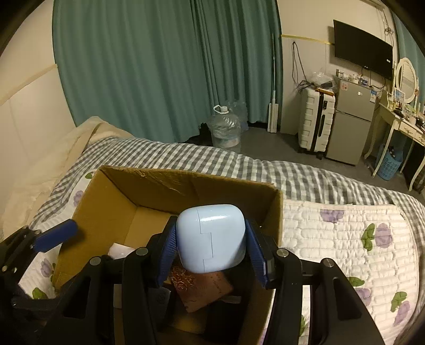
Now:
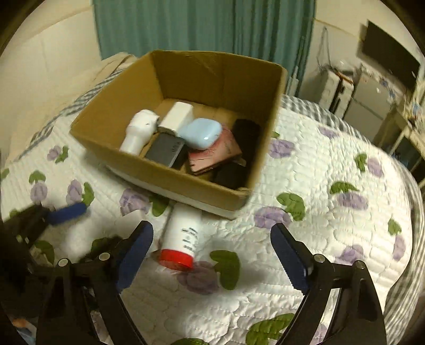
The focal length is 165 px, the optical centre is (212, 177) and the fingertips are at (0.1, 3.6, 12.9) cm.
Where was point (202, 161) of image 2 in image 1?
[195, 302]
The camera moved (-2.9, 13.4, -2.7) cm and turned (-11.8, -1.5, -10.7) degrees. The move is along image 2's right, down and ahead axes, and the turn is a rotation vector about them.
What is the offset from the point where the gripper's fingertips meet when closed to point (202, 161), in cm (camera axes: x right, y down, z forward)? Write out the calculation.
Same point in image 1: (195, 302)
Lens distortion: too large to triangulate
Depth by eye ≈ 20.8 cm
Right of the camera = (x - centre x) * depth / focal length = (202 - 212) * 20.8 / 165 = -1.3 cm
Down from the camera = (y - centre y) * depth / focal length = (161 - 177) * 20.8 / 165 = -2.0 cm
From the fingertips = (right, down, depth) - fingertips = (-1.3, -2.0, 20.8) - (0.1, 3.6, 12.9) = (-1.4, -5.6, 7.9) cm
Between the fingers? no
